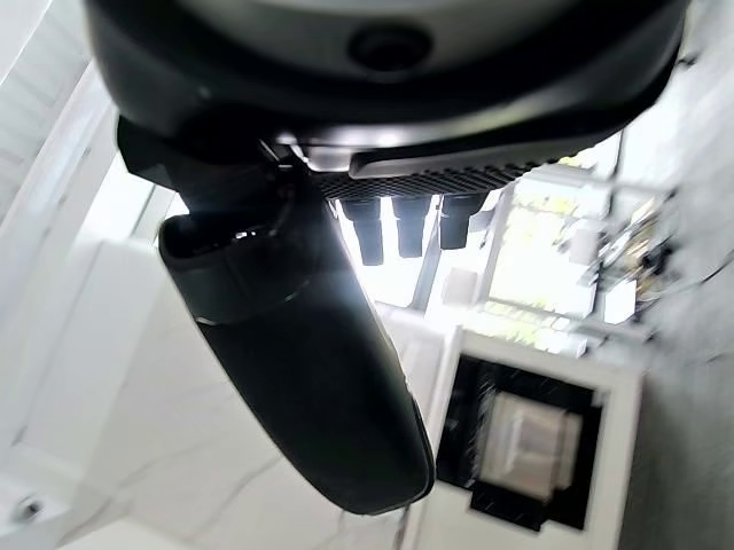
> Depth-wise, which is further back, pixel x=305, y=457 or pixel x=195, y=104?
pixel x=305, y=457
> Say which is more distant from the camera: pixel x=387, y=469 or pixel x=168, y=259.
pixel x=387, y=469
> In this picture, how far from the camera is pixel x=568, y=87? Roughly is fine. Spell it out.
forty-seven millimetres
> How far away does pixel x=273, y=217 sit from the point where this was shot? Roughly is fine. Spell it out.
sixty millimetres
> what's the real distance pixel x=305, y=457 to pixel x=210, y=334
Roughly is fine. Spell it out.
thirty-nine millimetres
